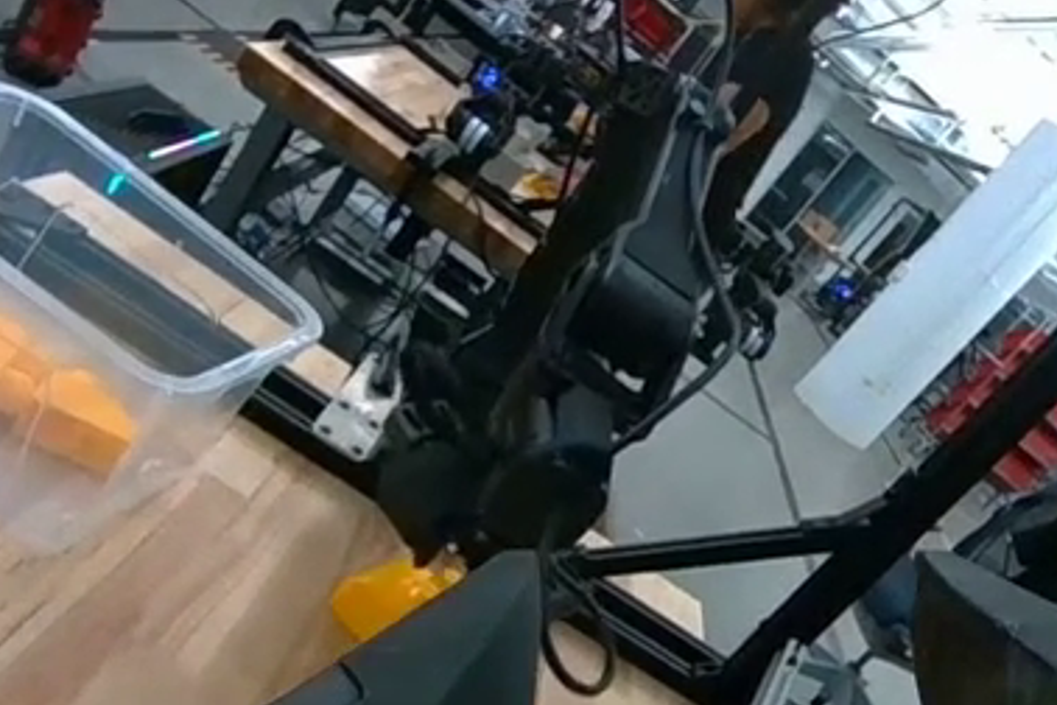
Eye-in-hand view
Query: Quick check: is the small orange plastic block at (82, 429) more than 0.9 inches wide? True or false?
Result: true
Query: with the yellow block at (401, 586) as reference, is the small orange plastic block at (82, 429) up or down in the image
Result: up
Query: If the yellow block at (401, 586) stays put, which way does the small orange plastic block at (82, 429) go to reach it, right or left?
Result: right
